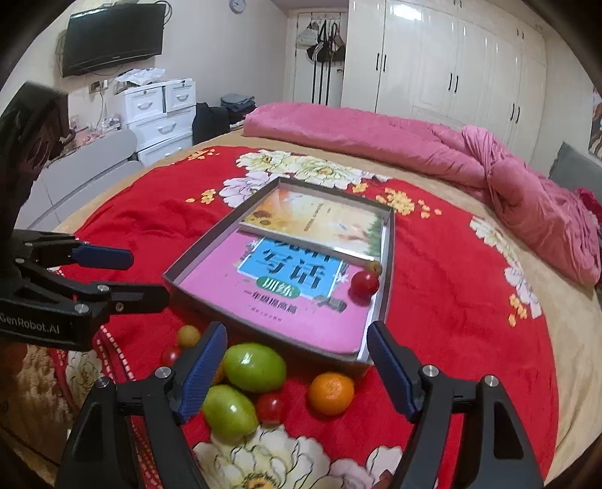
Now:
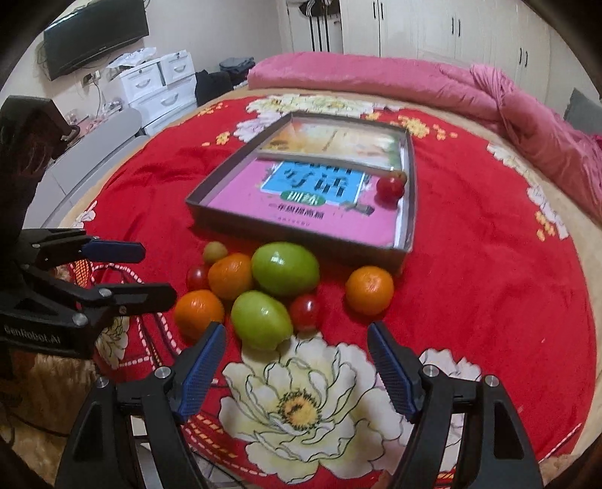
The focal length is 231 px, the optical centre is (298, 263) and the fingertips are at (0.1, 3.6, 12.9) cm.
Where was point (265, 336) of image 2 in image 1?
[233, 429]
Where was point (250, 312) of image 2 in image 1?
[219, 406]
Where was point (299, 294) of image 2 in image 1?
[266, 392]
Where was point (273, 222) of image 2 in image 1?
[246, 321]
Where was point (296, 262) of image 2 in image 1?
[265, 366]
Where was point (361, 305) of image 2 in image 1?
[322, 408]
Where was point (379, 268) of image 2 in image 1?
[342, 375]
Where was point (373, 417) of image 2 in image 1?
out of view
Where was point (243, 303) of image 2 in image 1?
[213, 398]
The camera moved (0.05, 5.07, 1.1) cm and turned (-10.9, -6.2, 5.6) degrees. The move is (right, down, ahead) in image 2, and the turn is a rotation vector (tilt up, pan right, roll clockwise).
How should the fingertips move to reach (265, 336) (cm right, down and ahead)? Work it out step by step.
In image 1: (233, 429)
Lens distortion: too large to triangulate
Depth ≈ 14.8 cm
Right of the camera ≈ -2.2 cm
Down from the camera ≈ 4.9 cm
From the fingertips = (right, down, depth) - fingertips = (-2.2, 4.9, 14.8) - (0.1, 3.6, 12.9) = (-2.3, 1.3, 1.9) cm
Between the fingers? no
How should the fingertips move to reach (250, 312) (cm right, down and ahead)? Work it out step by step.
In image 1: (219, 406)
Lens distortion: too large to triangulate
Depth ≈ 15.7 cm
Right of the camera ≈ -3.4 cm
Down from the camera ≈ 3.4 cm
From the fingertips = (right, down, depth) - fingertips = (-3.4, 3.4, 15.7) - (0.1, 3.6, 12.9) = (-3.5, -0.2, 2.8) cm
Between the fingers? no
